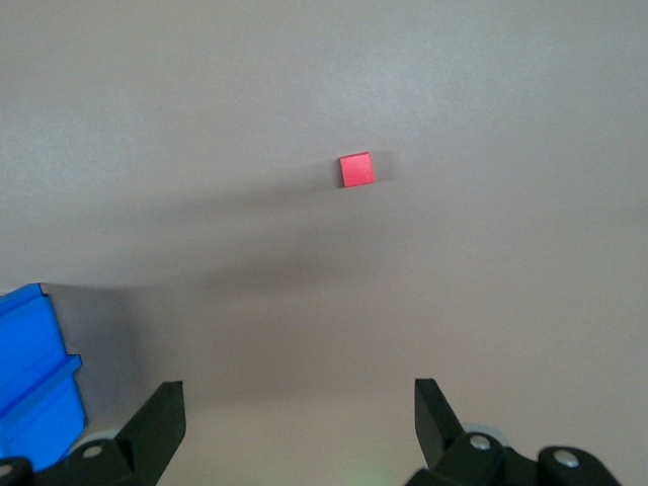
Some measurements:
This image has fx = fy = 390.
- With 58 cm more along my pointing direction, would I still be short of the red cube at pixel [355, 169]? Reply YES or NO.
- NO
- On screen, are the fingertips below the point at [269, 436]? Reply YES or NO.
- NO
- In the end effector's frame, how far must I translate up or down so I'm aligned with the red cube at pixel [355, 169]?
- 11.3 cm up
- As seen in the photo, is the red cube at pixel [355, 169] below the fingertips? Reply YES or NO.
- NO
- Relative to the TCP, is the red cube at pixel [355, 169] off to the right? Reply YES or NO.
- YES
